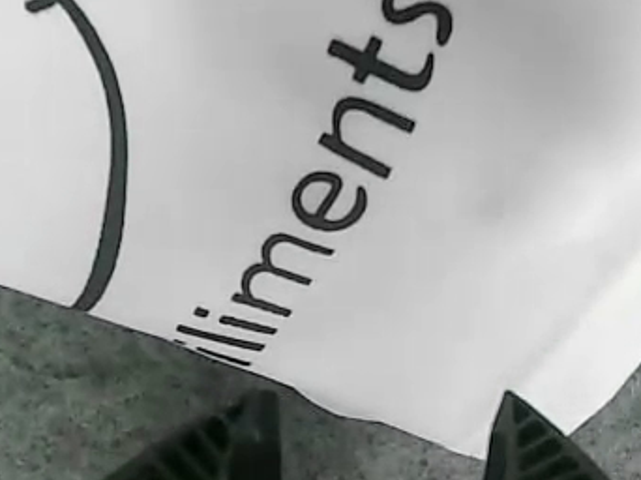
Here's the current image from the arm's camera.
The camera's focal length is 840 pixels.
Find the distance between the spot at pixel (27, 389) and the camera.
A: 0.23 m B: 0.39 m C: 1.10 m D: 0.65 m
Answer:
A
How far is the spot at pixel (304, 72) from where the picture was taken?
A: 0.06 m B: 0.14 m C: 0.04 m D: 0.09 m
Answer:
B
Looking from the camera, how much further away is the spot at pixel (96, 329) than the spot at pixel (596, 282)?
A: 0.07 m B: 0.02 m C: 0.04 m
Answer:
A
Using depth, how far is the spot at pixel (377, 141) from the spot at pixel (53, 111)?
A: 0.12 m B: 0.06 m
Answer:
B
From this vantage point, how far off is the spot at pixel (377, 141)?
A: 0.14 m B: 0.08 m C: 0.04 m
Answer:
A
From this vantage point, how far off is the spot at pixel (53, 111)?
A: 0.09 m B: 0.15 m
Answer:
B
Report the depth value at the spot at pixel (184, 47).
A: 0.08 m B: 0.05 m C: 0.24 m D: 0.14 m
Answer:
D
Please determine how far apart the spot at pixel (27, 389) and the spot at pixel (304, 72) are.
A: 0.14 m B: 0.07 m C: 0.28 m
Answer:
A
